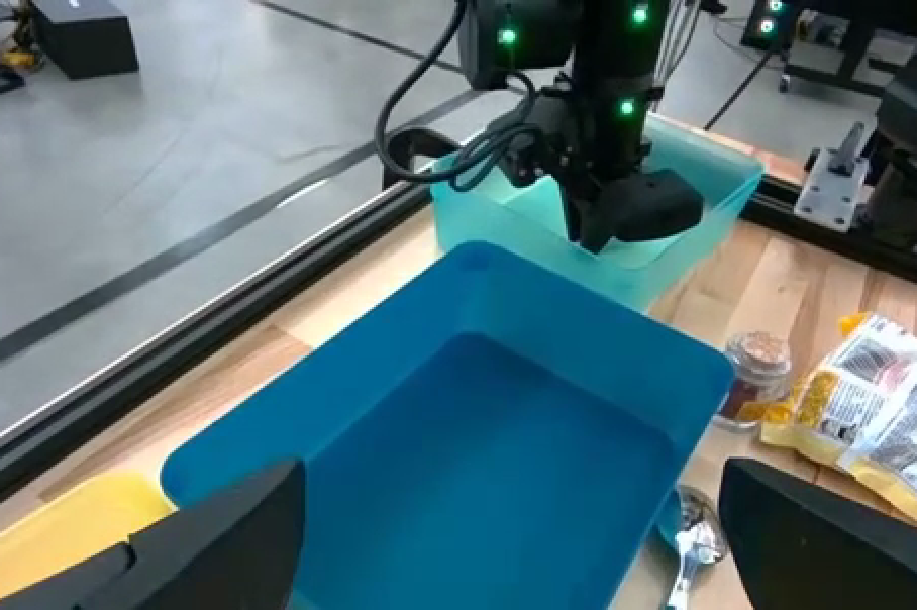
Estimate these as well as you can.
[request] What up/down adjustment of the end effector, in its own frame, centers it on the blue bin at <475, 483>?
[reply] 13.1 centimetres down
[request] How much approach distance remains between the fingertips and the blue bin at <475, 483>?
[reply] 23.0 centimetres
